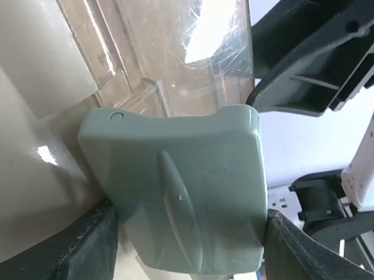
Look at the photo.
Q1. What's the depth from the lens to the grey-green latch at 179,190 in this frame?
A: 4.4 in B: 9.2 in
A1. A: 4.4 in

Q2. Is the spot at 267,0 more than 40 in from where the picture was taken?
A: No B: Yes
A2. A: No

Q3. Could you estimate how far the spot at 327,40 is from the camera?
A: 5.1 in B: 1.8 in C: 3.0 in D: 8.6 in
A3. D: 8.6 in

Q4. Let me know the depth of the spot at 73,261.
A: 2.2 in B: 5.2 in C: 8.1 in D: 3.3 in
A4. D: 3.3 in

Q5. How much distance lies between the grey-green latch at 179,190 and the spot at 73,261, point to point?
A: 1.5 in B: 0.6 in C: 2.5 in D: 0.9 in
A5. A: 1.5 in

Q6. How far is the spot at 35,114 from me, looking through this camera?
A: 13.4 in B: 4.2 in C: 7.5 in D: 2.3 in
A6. B: 4.2 in

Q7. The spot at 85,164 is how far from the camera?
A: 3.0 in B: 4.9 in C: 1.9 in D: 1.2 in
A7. B: 4.9 in

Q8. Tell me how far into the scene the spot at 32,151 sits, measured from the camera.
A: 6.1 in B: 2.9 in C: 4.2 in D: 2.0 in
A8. C: 4.2 in

